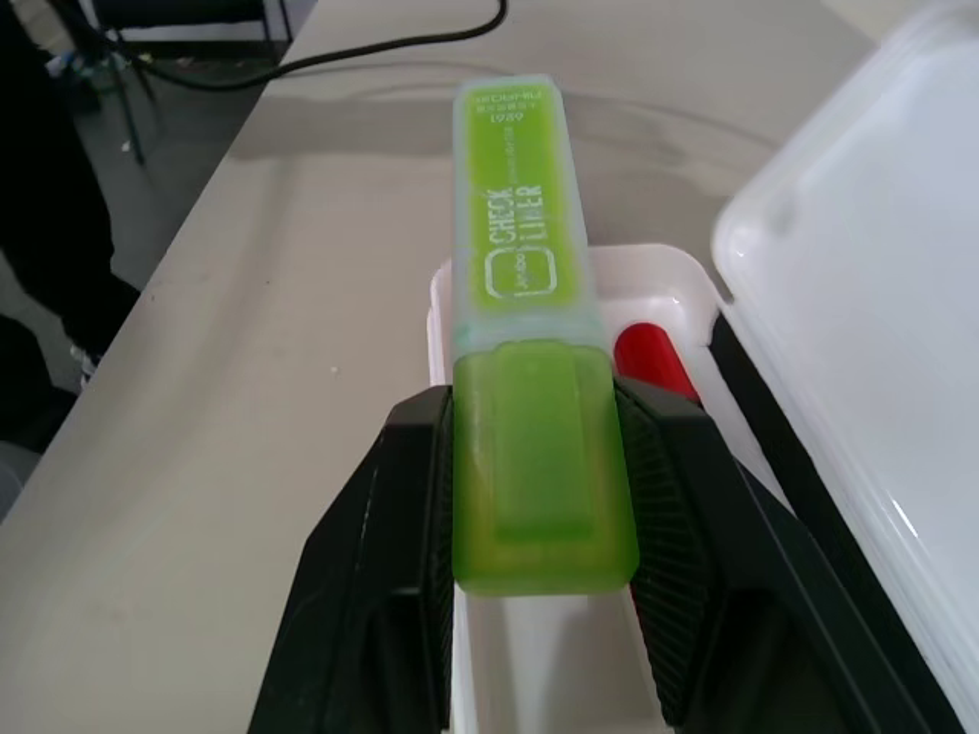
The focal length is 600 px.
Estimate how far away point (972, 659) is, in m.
0.123
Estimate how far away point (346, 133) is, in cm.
28.4
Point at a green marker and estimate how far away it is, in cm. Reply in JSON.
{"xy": [542, 526], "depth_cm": 7.9}
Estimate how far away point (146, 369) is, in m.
0.185
